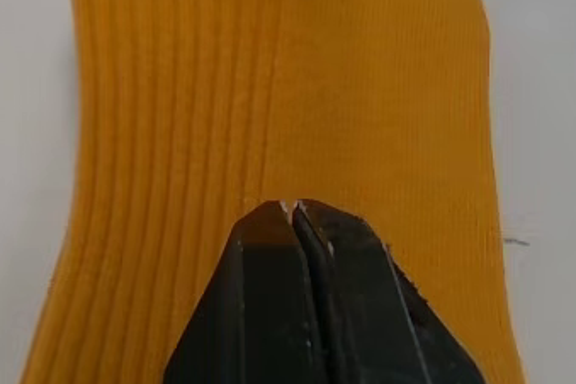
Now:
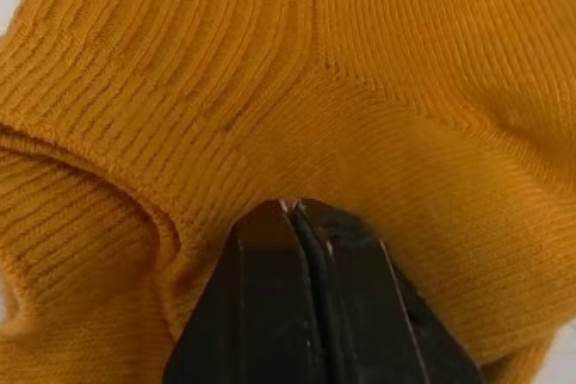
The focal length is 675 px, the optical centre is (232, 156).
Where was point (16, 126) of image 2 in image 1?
moved
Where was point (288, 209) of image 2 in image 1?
on the gripper
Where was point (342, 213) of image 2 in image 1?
on the gripper
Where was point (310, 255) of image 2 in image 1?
on the gripper
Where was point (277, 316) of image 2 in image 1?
on the gripper
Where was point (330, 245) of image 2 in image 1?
on the gripper
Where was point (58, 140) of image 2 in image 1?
moved
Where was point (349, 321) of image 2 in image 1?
on the gripper
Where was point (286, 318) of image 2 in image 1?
on the gripper
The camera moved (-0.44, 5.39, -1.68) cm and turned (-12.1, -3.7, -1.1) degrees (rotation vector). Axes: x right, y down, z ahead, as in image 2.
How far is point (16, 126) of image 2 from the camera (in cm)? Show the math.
Match in image 1: it moved, so can't triangulate
Depth ≈ 8.3 cm
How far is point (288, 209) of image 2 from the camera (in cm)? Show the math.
Match in image 1: it moves with the camera, so can't triangulate
Depth ≈ 9.2 cm
